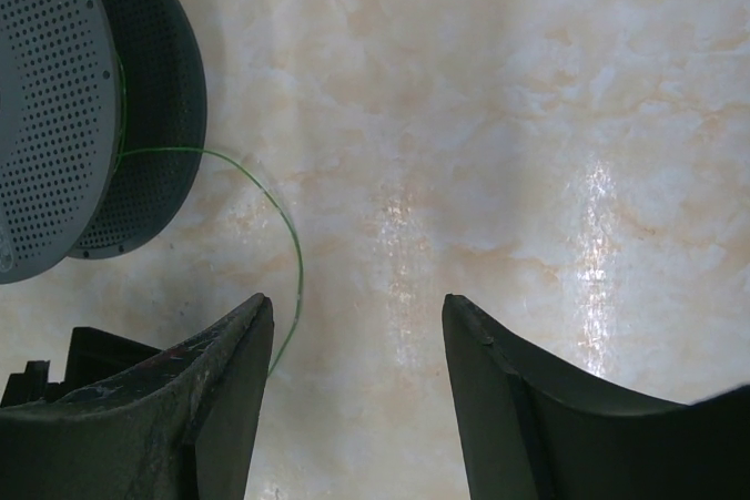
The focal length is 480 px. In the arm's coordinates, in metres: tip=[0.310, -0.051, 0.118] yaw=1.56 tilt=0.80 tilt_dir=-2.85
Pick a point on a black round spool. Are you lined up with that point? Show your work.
Black round spool: pixel (28, 39)
Spot straight below the gripper: (423, 253)
Offset right in the image ≈ -0.172 m
Offset up in the image ≈ 0.102 m
Image right, in the arm's axes = (cos(yaw), sin(yaw)) = (cos(1.56), sin(1.56)) = (0.011, 1.000)
Image up, in the arm's axes = (-sin(yaw), cos(yaw)) = (-1.000, 0.011)
Move = offset right * image right + offset up * image up = -0.172 * (0.011, 1.000) + 0.102 * (-1.000, 0.011) = (-0.104, -0.171) m
New position = tip + move = (0.310, -0.051) + (-0.104, -0.171) = (0.206, -0.222) m
Distance to move = sqrt((-0.104)^2 + (-0.171)^2) = 0.200 m
Lined up (within 0.02 m)? 0.200 >= 0.02, so no
